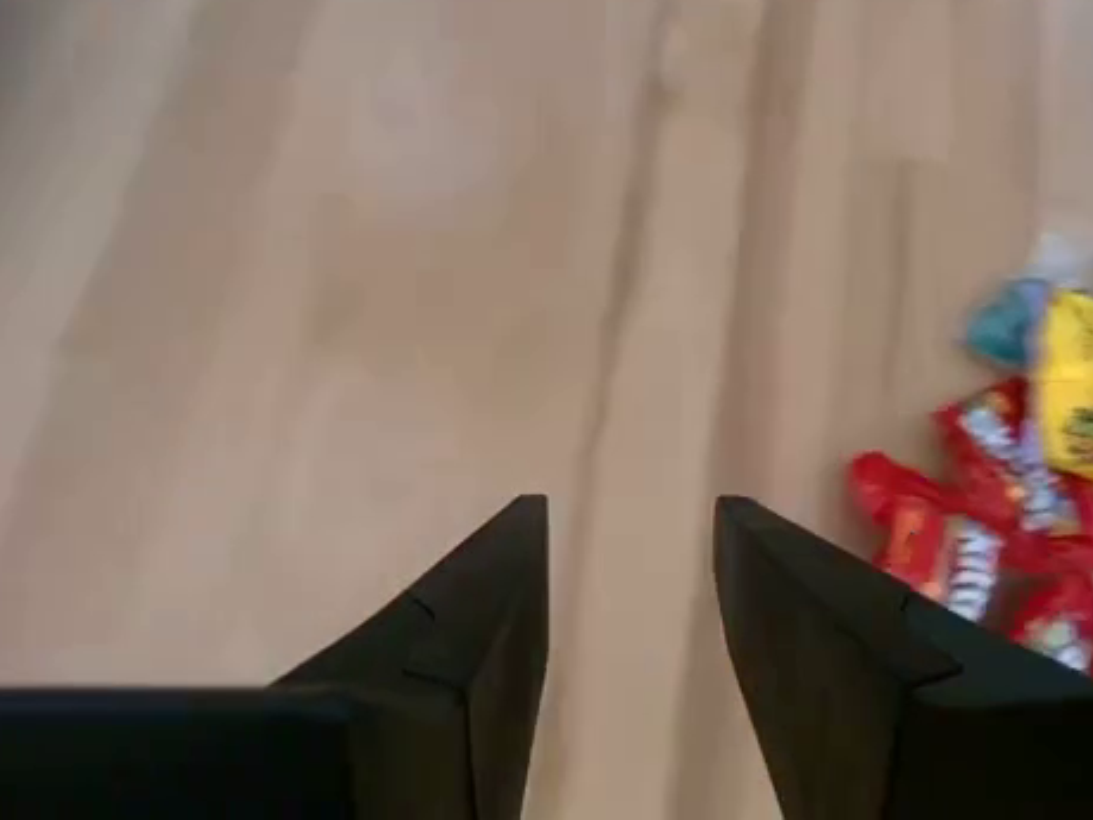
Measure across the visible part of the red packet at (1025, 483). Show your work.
Actual size ≈ 7.7 cm
Edge pixels: (970, 398), (1083, 571)
Size in the image = √((1083 - 970)² + (571 - 398)²) = 207 px
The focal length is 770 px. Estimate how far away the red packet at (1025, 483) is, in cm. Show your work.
Distance = focal length · actual size / size in the image = 770 · 7.7 / 207 = 28.6 cm
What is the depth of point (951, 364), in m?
0.318
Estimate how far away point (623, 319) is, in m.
0.301
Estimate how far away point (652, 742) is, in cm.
26.2
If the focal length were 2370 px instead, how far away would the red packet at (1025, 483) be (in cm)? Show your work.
Distance = focal length · actual size / size in the image = 2370 · 7.7 / 207 = 88.2 cm
